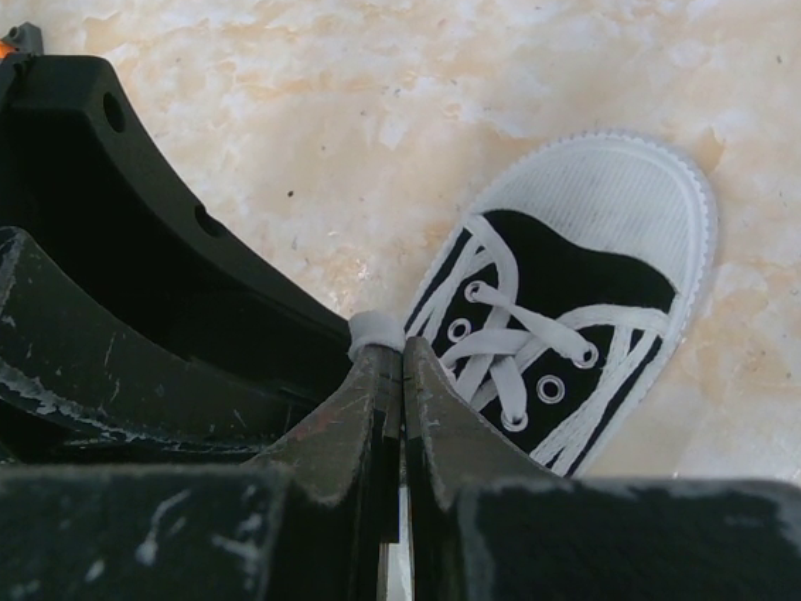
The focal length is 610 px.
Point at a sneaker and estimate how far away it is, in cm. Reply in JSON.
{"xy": [565, 279], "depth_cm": 20.5}
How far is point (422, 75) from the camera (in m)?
0.290
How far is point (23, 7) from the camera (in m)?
0.409
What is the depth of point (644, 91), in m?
0.252
